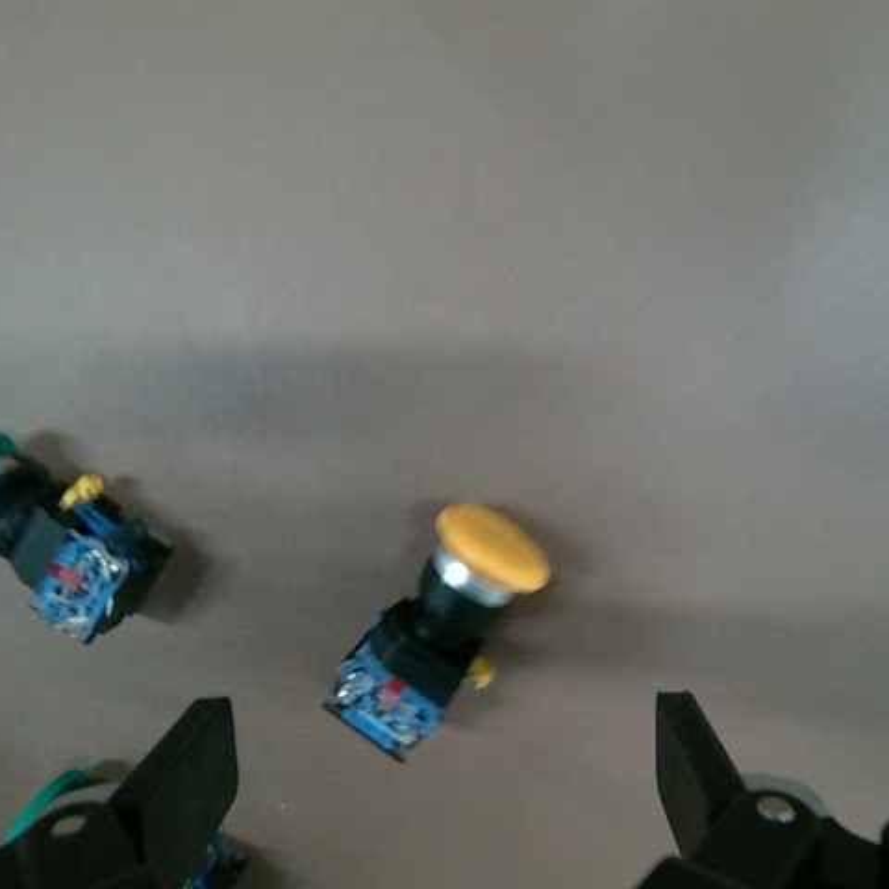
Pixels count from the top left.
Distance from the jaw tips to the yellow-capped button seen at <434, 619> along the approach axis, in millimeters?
56

